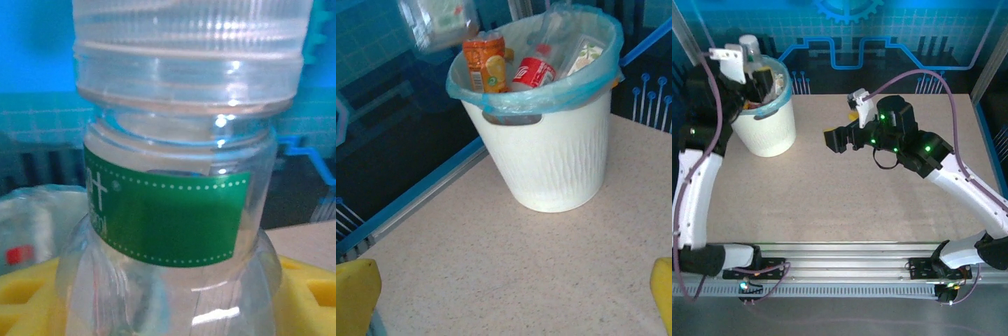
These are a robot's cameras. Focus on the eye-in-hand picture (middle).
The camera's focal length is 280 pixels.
<question>Camera distance of the red-label bottle at (534, 72)? Report lengths in centimetres. Leave out the unit.</question>
<answer>42.5</answer>
<question>How far is the orange bottle at (483, 63) from me, looking through this camera? Report lengths in centimetres. Leave out the unit.</question>
<answer>41.2</answer>
<question>How far away does point (486, 103) sit from the point where this was shot? Report lengths in centimetres. Leave out the unit.</question>
<answer>36.0</answer>
<question>I'd like the distance from the camera to point (591, 280). Report lengths in centimetres. Leave out the unit.</question>
<answer>45.0</answer>
<question>How far off is point (541, 110) from whoever took this picture? Report lengths in centimetres. Leave out the unit.</question>
<answer>34.8</answer>
<question>Could you check if point (559, 201) is closer to the camera than 100 centimetres? Answer yes or no.</question>
<answer>Yes</answer>
<question>What's the straight distance from the red-label bottle at (534, 72) over to the orange bottle at (483, 63)? Report lengths in centimetres. Leave out the unit.</question>
<answer>8.0</answer>
<question>Find the depth of point (541, 45). Report lengths in centimetres. Leave out the unit.</question>
<answer>49.1</answer>
